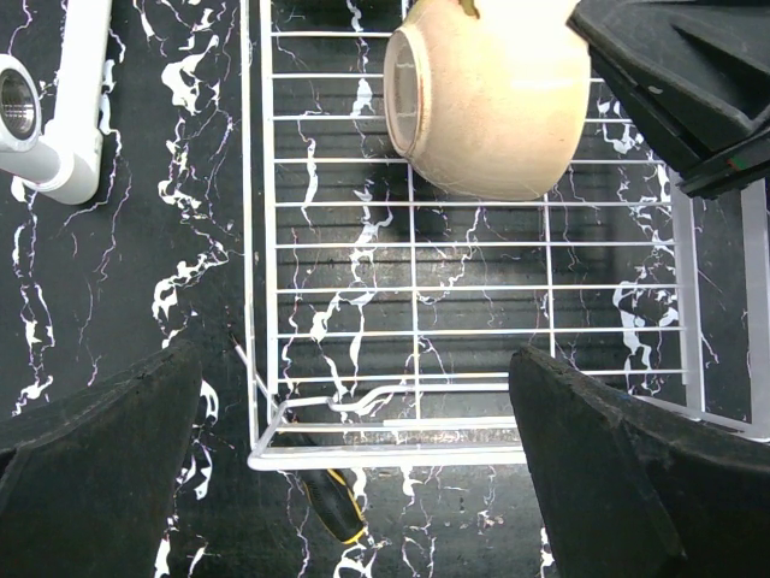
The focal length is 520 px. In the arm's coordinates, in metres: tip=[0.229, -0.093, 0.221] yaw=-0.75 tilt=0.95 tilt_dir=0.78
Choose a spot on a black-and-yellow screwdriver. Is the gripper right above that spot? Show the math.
Black-and-yellow screwdriver: pixel (330, 493)
Where the gripper would land: (337, 342)
Gap right in the image ≈ -0.005 m
Gap up in the image ≈ -0.095 m
Image right, in the arm's axes = (cos(yaw), sin(yaw)) = (cos(-0.75), sin(-0.75)) = (0.732, -0.682)
Image up, in the arm's axes = (-sin(yaw), cos(yaw)) = (0.682, 0.732)
Move = gap right · image right + gap up · image up = -0.005 · (0.732, -0.682) + (-0.095) · (0.682, 0.732) = (-0.068, -0.066) m
Target = tip + move = (0.229, -0.093) + (-0.068, -0.066) = (0.161, -0.159) m
Distance to move = √((-0.068)² + (-0.066)²) = 0.095 m
Lined up (within 0.02 m)? 0.095 ≥ 0.02, so no
